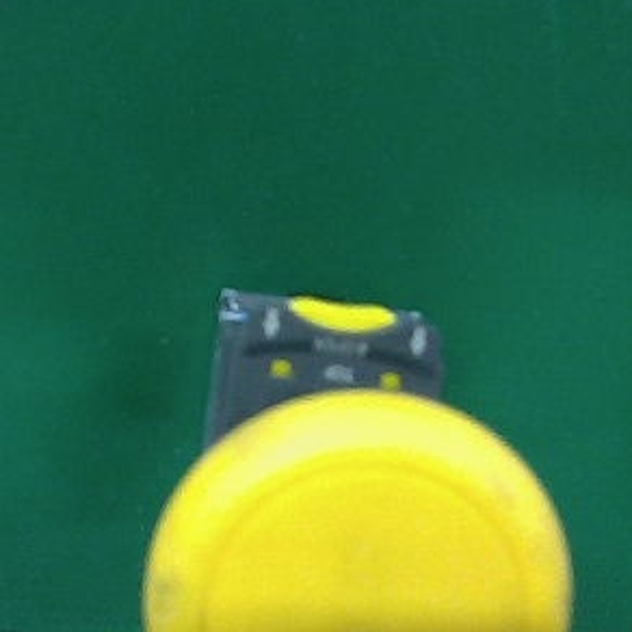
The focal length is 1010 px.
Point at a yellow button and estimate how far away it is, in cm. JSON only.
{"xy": [356, 596], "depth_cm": 13.1}
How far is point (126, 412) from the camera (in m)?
0.159
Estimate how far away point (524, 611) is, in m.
0.132
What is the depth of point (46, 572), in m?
0.163
